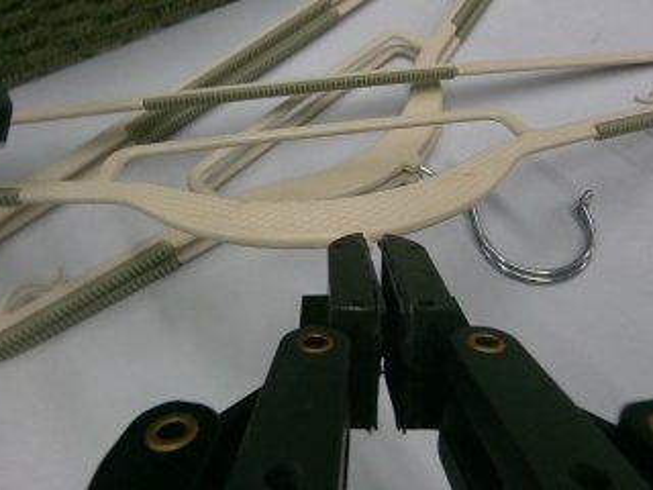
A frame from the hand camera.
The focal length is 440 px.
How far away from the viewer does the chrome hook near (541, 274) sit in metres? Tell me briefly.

I'd estimate 0.167 m.

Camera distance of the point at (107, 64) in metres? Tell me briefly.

Somewhere near 0.274 m.

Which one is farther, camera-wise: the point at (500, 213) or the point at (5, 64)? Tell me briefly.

The point at (5, 64) is further away.

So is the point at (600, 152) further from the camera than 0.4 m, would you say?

no

